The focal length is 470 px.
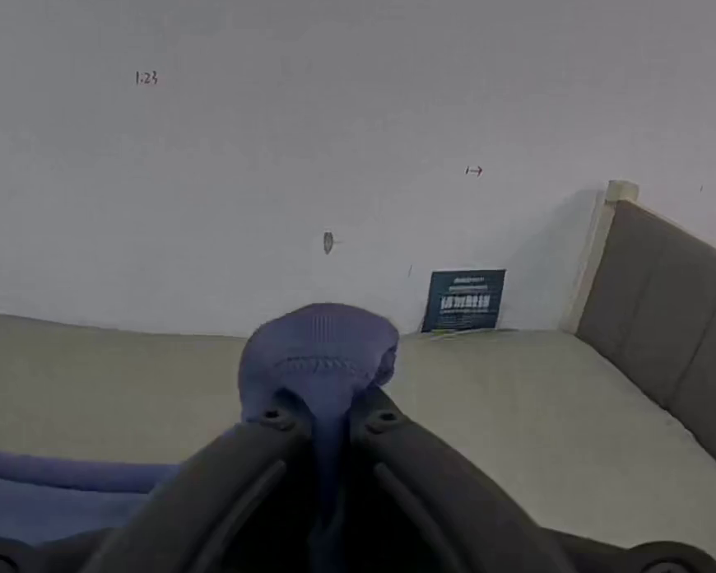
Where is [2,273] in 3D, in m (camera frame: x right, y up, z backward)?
(-0.701, -0.011, -0.761)

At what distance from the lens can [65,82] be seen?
2.067ft

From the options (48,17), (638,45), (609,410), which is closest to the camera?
(48,17)

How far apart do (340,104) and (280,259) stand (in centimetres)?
30.7

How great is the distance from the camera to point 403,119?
0.792 m

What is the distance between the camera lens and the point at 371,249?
90.4cm

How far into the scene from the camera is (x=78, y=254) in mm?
779

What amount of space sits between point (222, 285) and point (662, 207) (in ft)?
3.523

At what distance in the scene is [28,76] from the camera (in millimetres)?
606

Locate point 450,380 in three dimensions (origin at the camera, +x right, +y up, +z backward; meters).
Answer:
(0.166, -0.173, -0.836)

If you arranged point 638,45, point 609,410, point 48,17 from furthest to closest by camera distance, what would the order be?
1. point 638,45
2. point 609,410
3. point 48,17

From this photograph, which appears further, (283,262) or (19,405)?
(283,262)

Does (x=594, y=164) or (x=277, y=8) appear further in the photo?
(x=594, y=164)

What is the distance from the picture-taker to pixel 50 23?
22.60 inches

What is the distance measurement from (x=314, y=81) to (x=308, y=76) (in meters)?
0.014

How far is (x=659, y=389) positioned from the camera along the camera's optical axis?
2.431 ft

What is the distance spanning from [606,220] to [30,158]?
1.152m

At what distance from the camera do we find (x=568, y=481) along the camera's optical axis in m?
0.621

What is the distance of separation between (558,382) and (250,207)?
65.7 cm

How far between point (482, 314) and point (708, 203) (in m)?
0.768

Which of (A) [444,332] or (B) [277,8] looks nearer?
(B) [277,8]

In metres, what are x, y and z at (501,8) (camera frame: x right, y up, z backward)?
(0.273, 0.495, -0.725)

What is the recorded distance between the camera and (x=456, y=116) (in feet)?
2.655
